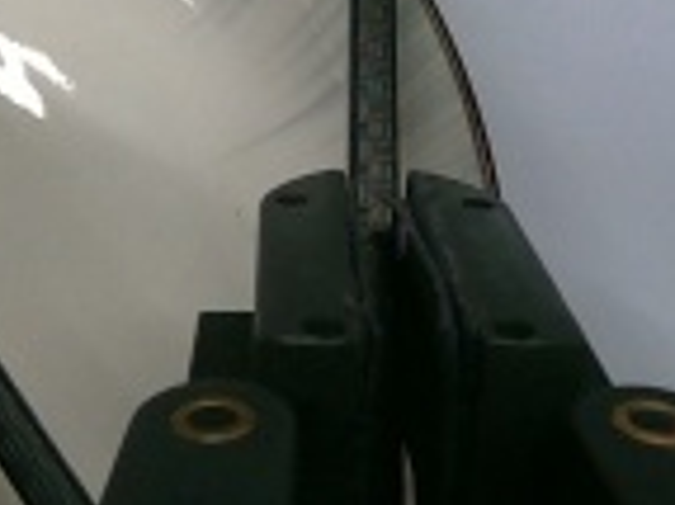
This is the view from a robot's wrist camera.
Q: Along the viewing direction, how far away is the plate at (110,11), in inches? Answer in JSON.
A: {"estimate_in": 5.6}
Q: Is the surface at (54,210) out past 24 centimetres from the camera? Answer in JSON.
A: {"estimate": false}
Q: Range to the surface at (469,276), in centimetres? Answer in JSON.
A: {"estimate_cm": 8.4}
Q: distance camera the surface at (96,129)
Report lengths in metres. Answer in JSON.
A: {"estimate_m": 0.139}
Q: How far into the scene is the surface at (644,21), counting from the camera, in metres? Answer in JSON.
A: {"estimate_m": 0.162}
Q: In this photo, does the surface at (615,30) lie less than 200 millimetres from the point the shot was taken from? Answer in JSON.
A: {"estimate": true}
